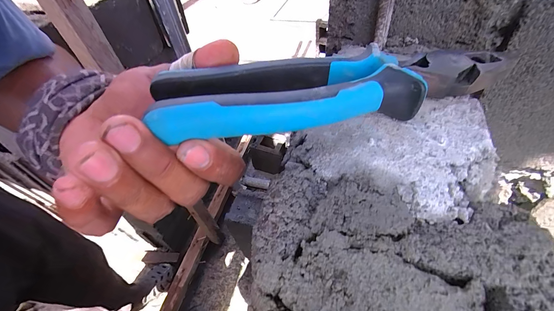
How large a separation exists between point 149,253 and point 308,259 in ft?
4.09

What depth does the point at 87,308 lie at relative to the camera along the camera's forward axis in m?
0.77

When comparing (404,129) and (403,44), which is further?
(403,44)

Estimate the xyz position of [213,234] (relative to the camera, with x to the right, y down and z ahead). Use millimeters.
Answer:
(-269, 338, 1082)

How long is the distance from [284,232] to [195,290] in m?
1.12

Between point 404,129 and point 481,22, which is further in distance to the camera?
point 481,22

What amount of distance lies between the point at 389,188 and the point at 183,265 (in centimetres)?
107.4

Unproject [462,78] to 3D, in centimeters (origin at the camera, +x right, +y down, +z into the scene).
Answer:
(11.6, -4.8, 15.5)

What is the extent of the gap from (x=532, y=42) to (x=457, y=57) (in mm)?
94

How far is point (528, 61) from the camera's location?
20.3cm

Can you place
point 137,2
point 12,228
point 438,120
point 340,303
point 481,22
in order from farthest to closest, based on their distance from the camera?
point 137,2, point 12,228, point 481,22, point 438,120, point 340,303

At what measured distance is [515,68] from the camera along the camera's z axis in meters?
0.21

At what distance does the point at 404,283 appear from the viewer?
3.69 inches

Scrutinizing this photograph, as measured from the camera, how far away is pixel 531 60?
0.661ft

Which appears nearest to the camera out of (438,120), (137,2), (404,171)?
(404,171)

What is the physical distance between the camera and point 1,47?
234 mm

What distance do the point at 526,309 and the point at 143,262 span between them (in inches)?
51.31

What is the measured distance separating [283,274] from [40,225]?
0.64 metres

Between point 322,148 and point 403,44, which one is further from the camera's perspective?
point 403,44

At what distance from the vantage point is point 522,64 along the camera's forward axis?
0.671 ft

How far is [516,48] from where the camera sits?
19.8 cm

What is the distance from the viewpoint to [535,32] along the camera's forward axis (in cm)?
18.7

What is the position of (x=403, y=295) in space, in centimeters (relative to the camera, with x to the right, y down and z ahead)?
(4.7, 5.1, 9.2)
